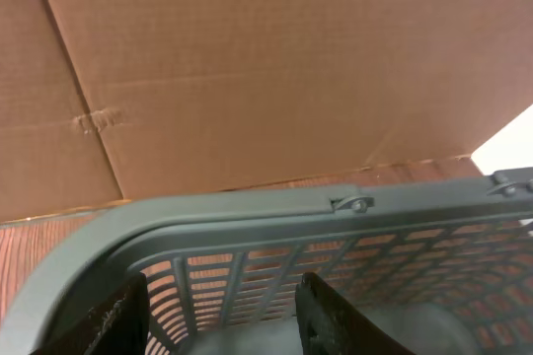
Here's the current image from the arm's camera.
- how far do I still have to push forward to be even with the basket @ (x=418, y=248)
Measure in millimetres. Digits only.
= 118
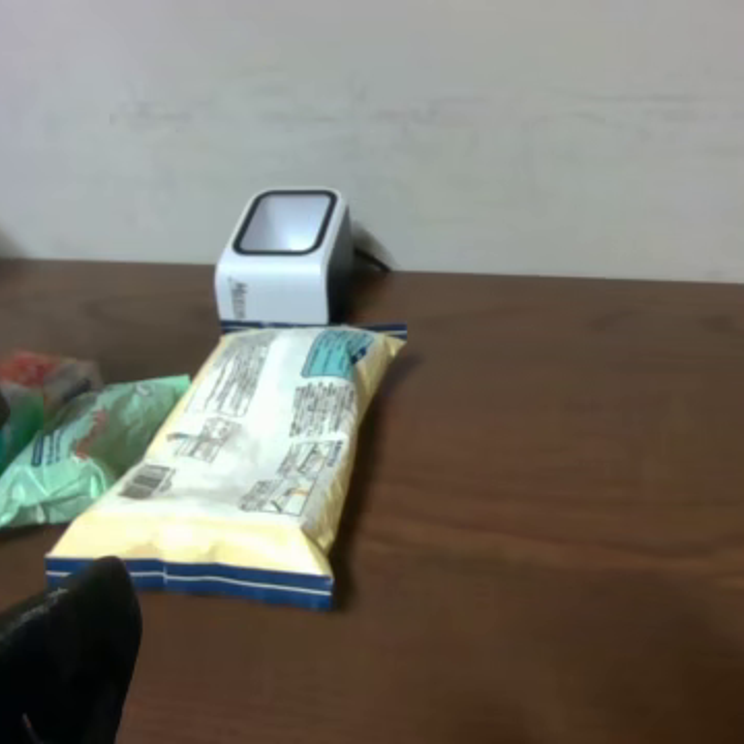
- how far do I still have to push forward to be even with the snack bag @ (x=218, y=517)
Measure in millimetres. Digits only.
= 170
